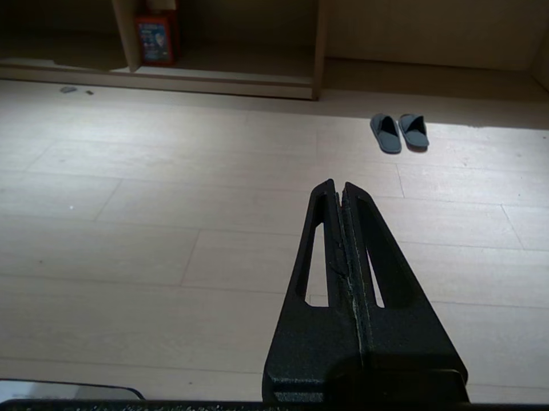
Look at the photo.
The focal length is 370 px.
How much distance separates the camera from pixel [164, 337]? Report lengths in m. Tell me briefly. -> Roughly 0.8 m from the viewpoint.
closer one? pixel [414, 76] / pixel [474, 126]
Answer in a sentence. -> That would be pixel [474, 126].
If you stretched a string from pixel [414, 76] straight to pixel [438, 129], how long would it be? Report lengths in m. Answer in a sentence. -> My estimate is 0.5 m.
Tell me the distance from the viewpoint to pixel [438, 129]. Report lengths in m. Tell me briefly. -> Roughly 1.5 m from the viewpoint.
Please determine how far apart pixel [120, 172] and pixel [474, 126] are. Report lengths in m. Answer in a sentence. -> I'd say 1.4 m.
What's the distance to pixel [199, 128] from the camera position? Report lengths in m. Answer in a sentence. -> Its depth is about 1.5 m.
